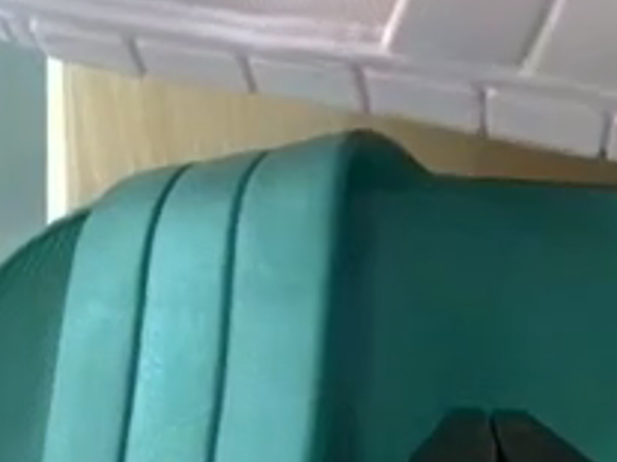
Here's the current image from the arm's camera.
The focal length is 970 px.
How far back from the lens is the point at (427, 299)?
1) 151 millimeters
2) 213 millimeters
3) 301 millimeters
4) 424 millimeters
2)
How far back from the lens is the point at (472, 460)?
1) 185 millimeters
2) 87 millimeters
2)
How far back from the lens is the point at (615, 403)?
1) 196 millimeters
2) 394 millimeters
1)
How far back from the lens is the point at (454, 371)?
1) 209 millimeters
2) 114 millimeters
1)
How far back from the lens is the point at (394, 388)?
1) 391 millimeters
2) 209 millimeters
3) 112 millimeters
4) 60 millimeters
2)
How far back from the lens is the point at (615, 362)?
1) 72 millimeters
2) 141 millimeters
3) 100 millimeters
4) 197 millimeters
4)
